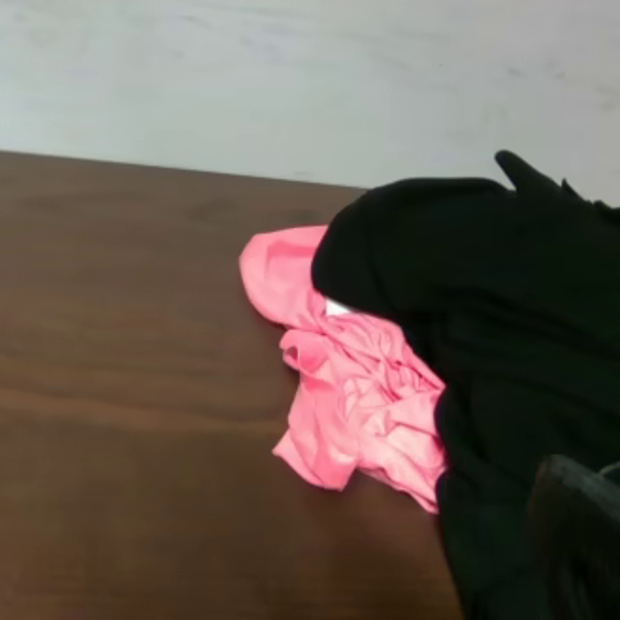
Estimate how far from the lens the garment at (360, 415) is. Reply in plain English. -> Around 31.2cm.
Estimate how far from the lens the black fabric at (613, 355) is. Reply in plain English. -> Around 28.0cm.
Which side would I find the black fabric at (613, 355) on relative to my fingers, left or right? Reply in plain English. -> I'm going with right.
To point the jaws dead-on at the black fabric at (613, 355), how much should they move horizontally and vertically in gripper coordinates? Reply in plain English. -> Go 17.7cm to the right and 7.8cm down.
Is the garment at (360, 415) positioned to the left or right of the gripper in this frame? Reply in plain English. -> The answer is right.
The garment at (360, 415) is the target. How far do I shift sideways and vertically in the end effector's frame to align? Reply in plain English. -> It's 6.7cm to the right and 12.3cm down in the gripper's frame.
